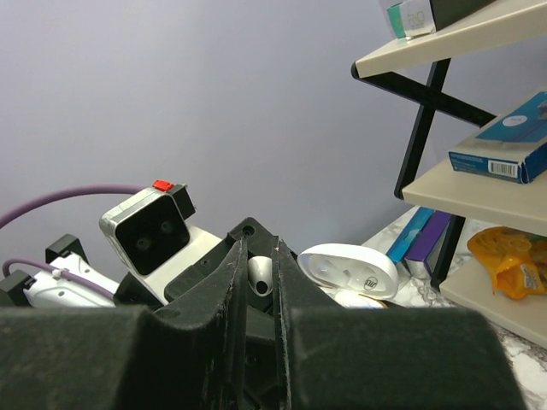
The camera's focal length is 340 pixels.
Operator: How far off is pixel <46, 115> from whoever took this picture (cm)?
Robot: 60.7
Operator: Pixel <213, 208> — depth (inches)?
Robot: 29.3
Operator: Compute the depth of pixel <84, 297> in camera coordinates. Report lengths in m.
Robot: 0.351
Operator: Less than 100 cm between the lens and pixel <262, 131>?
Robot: yes
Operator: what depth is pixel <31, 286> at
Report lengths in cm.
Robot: 35.3
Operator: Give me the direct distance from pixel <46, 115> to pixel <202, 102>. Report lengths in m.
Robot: 0.286
